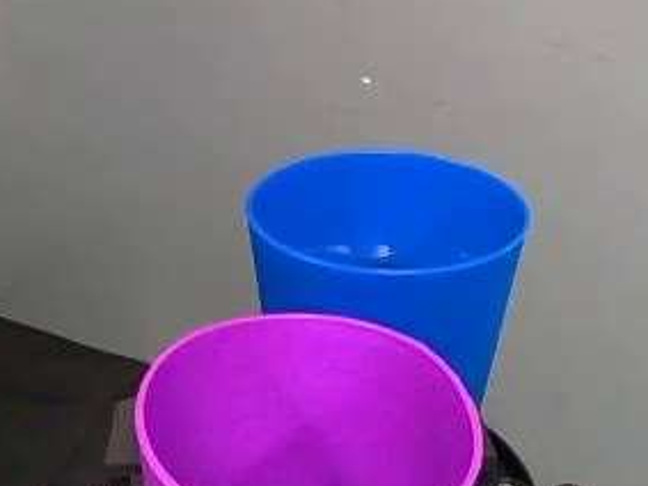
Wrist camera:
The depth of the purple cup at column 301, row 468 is 16.4 cm.
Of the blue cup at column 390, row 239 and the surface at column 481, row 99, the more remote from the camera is the surface at column 481, row 99.
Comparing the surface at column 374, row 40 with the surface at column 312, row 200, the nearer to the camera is the surface at column 312, row 200.
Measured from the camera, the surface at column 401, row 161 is 23.3 cm away.
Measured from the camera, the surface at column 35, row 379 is 42.2 cm away.
